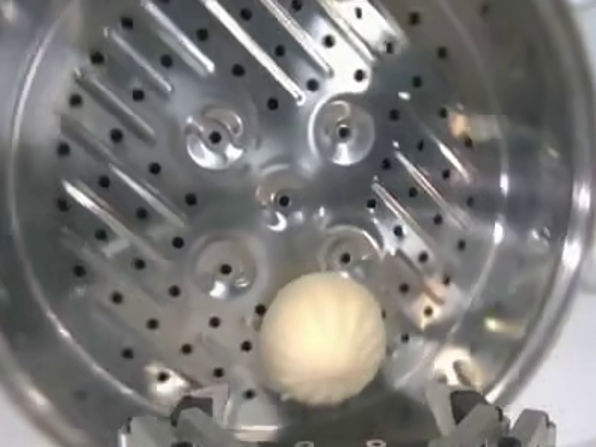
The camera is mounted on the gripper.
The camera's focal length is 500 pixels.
<question>The baozi — how wide is it in reality (centimetres)? Digits only.</question>
<answer>7.0</answer>
<question>Estimate depth: the baozi. Answer in centimetres. Digits only.</question>
<answer>24.7</answer>
<question>How far is it from the baozi near column 320, row 340 over to the tray near column 273, row 175 (centimetres)? Digits only.</question>
<answer>9.7</answer>
